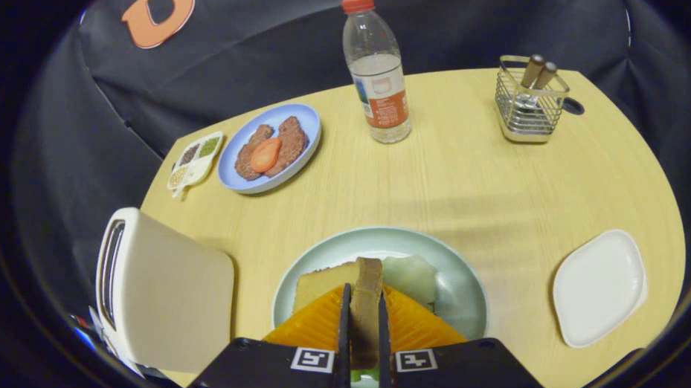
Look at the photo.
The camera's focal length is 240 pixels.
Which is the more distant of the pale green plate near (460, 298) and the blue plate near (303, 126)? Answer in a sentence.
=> Of the pale green plate near (460, 298) and the blue plate near (303, 126), the more distant from the viewpoint is the blue plate.
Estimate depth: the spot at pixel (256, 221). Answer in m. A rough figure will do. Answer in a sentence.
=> The spot at pixel (256, 221) sits 0.33 metres from the camera.
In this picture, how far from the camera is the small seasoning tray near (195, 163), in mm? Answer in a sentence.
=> The camera is separated from the small seasoning tray near (195, 163) by 451 millimetres.
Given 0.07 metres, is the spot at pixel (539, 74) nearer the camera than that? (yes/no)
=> No.
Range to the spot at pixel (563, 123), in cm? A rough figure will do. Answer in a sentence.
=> The spot at pixel (563, 123) appears at a camera distance of 26 centimetres.
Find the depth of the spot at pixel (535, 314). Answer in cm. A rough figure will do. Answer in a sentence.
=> The depth of the spot at pixel (535, 314) is 15 centimetres.
